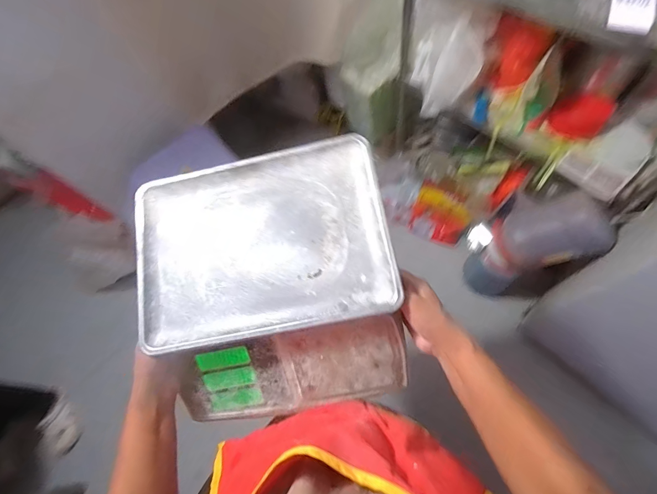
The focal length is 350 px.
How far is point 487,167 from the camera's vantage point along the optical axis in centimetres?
120.9

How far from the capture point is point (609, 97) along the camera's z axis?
90.1 cm

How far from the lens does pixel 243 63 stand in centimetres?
121.1

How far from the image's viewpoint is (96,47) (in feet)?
4.059

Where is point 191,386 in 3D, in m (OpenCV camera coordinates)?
(-0.185, 0.189, 0.476)

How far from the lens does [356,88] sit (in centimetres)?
119.6

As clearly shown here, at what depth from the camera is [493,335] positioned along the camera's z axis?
51.27 inches

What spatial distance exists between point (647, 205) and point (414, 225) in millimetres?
703

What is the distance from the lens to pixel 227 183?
50.4 cm

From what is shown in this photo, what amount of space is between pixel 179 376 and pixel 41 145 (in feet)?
4.323

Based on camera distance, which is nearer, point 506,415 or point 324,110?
point 506,415

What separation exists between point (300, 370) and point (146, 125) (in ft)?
4.889

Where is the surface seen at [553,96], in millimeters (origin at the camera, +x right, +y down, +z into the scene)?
(586, -393, 917)

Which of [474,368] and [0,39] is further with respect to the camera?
[0,39]

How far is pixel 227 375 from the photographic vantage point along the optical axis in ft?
1.559

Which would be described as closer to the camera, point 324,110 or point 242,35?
point 242,35

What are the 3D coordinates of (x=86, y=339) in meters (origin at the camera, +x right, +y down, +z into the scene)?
(-0.938, 0.360, 1.362)

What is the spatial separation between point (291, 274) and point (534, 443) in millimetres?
312

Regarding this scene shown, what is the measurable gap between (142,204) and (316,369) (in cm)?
33.6

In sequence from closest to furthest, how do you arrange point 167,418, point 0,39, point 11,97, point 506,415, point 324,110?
point 506,415
point 167,418
point 0,39
point 11,97
point 324,110

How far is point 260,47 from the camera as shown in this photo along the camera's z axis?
116.8cm

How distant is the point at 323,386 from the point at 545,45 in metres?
0.966

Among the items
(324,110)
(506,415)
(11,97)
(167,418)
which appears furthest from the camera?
(324,110)
